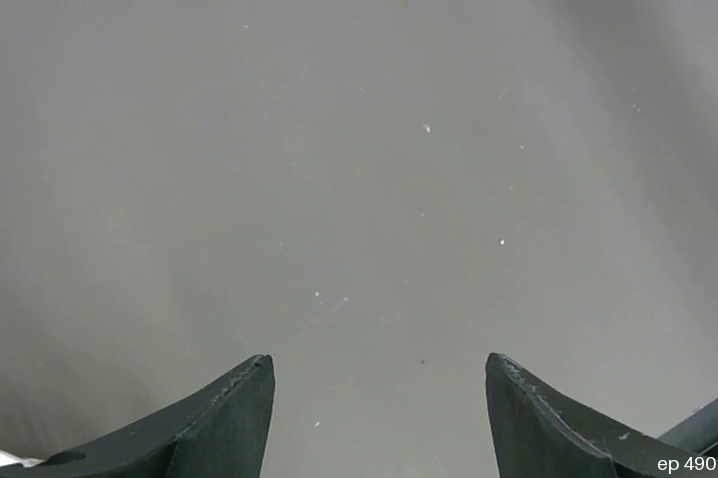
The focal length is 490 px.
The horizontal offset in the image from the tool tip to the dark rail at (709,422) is 0.270 meters right.
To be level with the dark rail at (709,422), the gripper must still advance 0.102 meters.
